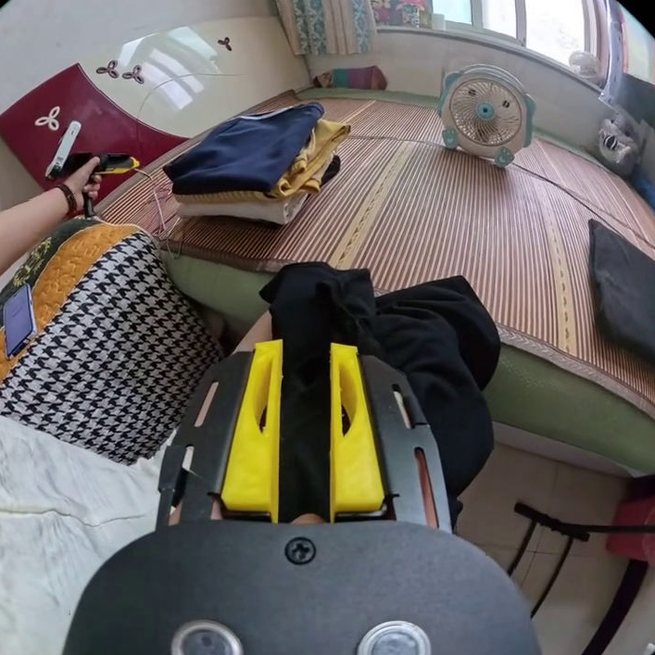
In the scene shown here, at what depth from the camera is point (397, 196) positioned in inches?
24.00

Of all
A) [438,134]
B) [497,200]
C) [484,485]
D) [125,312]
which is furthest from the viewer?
[438,134]

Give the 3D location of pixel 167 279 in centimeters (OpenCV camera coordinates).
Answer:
(-39.7, -12.9, 56.8)

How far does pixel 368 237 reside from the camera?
1.774 feet

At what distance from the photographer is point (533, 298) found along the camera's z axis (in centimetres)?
42.4

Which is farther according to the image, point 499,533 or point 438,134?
point 438,134

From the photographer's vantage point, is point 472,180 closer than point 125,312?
No

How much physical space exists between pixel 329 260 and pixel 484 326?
1.027 feet

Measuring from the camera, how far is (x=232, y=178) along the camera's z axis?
43.8 centimetres

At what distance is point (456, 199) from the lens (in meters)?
0.59

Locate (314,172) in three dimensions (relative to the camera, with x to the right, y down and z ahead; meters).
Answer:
(-0.024, -0.346, 0.527)

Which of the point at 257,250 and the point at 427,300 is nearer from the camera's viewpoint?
the point at 427,300

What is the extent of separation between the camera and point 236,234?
60.9 cm

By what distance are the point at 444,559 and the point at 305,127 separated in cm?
69.4

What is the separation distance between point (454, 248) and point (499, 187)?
385 mm

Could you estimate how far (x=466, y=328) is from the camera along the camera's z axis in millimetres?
384

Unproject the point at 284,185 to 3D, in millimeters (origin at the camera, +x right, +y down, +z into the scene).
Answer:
(-82, -288, 480)

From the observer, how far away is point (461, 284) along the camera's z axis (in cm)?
44.0

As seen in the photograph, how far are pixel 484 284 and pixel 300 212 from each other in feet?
1.46

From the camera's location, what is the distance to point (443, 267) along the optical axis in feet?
1.58

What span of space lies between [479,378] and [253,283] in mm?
480

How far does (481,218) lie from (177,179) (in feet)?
2.33

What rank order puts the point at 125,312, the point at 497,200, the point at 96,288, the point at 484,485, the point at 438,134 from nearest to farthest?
the point at 96,288 → the point at 125,312 → the point at 497,200 → the point at 484,485 → the point at 438,134
